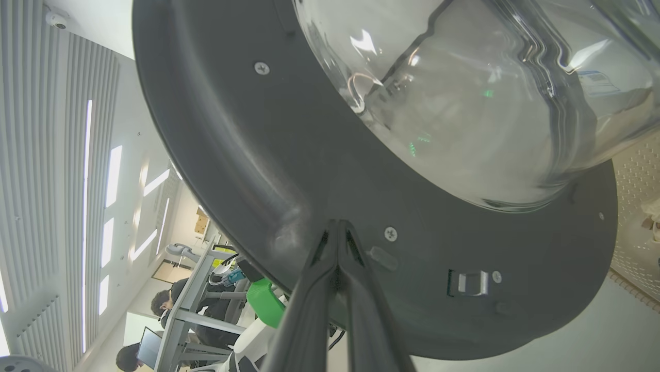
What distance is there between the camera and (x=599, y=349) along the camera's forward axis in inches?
14.12
